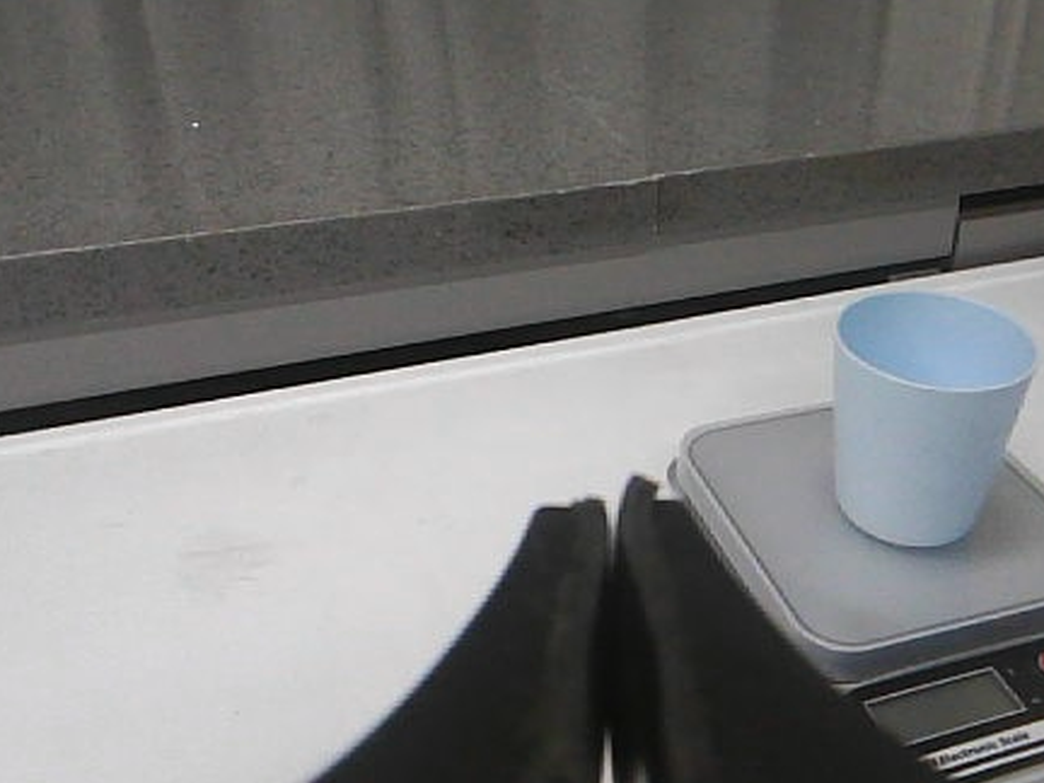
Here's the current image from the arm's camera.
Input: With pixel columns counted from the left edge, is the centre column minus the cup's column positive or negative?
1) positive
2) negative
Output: 2
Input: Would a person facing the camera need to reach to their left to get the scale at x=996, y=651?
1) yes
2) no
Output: 1
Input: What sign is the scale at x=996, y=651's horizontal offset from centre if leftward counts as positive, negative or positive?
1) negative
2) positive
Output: 1
